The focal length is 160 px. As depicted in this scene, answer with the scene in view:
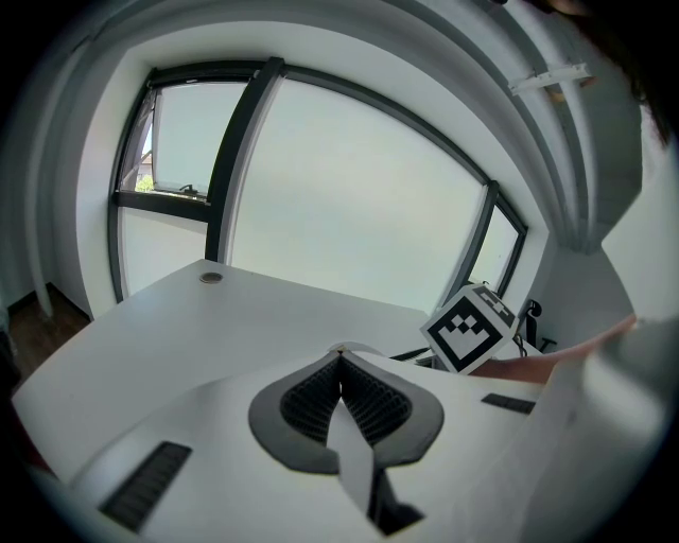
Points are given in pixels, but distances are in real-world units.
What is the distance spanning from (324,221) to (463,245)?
1.04 metres

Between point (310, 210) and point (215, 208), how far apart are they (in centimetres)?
45.7

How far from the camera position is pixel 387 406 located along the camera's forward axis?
0.207 feet

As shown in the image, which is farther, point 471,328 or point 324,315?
point 324,315

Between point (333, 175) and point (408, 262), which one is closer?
point (333, 175)

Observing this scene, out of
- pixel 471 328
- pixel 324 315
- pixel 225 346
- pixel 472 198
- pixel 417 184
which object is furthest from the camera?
pixel 472 198

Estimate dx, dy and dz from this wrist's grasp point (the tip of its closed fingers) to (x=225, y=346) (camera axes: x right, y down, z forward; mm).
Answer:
(-189, 65, 101)

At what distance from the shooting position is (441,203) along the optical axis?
34.64 inches

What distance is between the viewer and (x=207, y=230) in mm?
632

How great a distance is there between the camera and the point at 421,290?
1.07 m

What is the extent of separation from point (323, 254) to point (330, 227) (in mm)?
148

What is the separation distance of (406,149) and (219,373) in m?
1.15

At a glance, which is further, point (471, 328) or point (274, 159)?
point (274, 159)

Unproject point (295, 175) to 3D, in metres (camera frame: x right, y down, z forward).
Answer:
(-0.213, -0.475, 0.702)

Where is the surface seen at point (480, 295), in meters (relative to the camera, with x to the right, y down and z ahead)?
(0.128, 0.021, 0.116)

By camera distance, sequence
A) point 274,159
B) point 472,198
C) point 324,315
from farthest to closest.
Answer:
point 472,198 > point 274,159 > point 324,315

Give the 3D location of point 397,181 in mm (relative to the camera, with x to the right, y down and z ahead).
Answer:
(324, -502, 792)

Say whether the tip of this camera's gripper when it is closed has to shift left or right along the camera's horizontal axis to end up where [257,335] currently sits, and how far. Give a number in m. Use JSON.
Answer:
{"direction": "left", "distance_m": 0.155}

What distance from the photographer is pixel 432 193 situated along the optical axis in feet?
2.78

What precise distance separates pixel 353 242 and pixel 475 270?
113.5 centimetres

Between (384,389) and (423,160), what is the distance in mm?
1119

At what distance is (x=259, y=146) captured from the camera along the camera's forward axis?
0.62 m

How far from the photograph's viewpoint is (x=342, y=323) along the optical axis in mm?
384

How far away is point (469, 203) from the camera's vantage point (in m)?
0.92

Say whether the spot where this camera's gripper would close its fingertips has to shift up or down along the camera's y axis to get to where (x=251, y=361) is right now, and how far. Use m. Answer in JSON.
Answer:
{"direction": "down", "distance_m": 0.083}

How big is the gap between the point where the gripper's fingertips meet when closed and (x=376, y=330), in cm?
31.9

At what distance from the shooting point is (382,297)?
1.02 m
